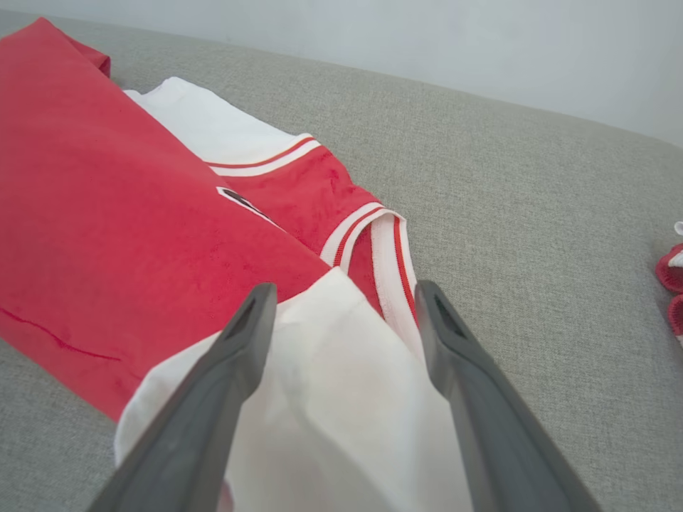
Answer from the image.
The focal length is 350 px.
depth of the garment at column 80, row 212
Roughly 15.0 cm from the viewpoint.

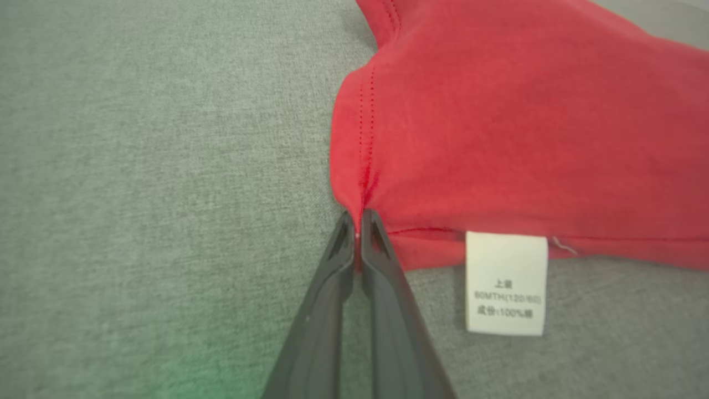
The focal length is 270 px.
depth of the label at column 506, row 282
Roughly 8.8 cm from the viewpoint.

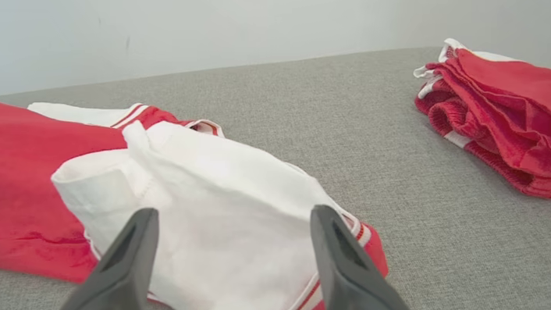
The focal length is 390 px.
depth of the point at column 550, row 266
Roughly 21.0 cm from the viewpoint.

